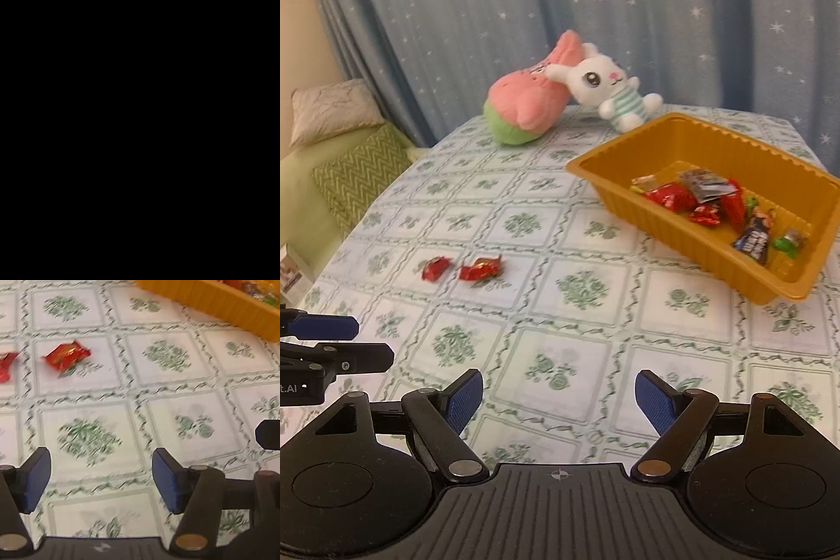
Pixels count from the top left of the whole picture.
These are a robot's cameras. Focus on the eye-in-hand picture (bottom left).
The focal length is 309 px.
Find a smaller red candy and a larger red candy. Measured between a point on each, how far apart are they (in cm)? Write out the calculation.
Smaller red candy: pixel (1, 366), depth ≈ 28.2 cm
Larger red candy: pixel (68, 356), depth ≈ 29.4 cm
Offset in the image plane ≈ 6.4 cm
Depth offset = 29.4 − 28.2 = 1.2 cm
Total distance = √(offset in the image plane² + depth offset²) = √(6.4² + 1.2²) = 6.5 cm
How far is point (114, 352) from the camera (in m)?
0.33
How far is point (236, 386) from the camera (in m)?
0.32
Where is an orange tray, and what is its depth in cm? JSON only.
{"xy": [213, 299], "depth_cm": 35.3}
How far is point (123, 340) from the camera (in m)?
0.34
